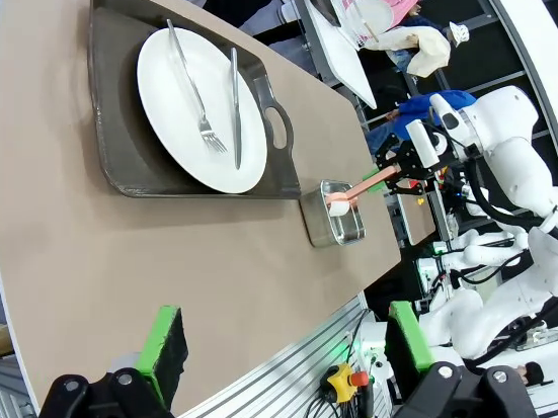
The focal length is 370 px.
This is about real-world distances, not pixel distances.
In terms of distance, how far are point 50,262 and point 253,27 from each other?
2.94 m

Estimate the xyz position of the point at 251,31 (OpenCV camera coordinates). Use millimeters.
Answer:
(-220, -1421, 2718)

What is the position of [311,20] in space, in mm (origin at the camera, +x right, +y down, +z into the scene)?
(124, -726, 1289)

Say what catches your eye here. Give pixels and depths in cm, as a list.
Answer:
- plate (175, 114): 44.0 cm
- pan (317, 230): 65.9 cm

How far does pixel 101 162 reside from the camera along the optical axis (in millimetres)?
317

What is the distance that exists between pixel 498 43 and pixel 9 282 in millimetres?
5243

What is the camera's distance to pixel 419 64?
2.92 m

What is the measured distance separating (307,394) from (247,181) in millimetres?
540

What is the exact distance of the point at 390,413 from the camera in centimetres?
115.6

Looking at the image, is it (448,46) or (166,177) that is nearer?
(166,177)

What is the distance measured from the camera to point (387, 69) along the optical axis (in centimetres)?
426.4

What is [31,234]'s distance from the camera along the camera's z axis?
0.26 metres

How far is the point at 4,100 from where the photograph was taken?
257 mm

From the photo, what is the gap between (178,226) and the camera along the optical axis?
413 millimetres

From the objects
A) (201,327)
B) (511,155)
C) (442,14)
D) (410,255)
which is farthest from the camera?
(442,14)

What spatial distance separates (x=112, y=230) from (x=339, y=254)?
0.54 metres

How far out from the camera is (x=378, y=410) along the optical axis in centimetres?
106.6
